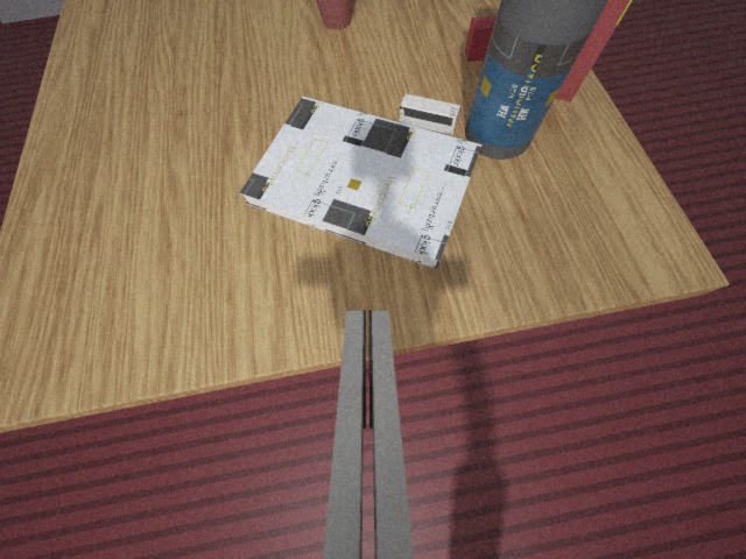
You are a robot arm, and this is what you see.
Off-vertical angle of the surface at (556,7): 29°
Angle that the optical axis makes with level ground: 68°
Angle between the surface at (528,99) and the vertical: 0°
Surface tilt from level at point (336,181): 0°
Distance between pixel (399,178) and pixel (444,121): 0.084 m
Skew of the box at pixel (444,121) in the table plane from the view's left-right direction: 19°
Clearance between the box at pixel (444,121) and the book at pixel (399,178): 0.015 m
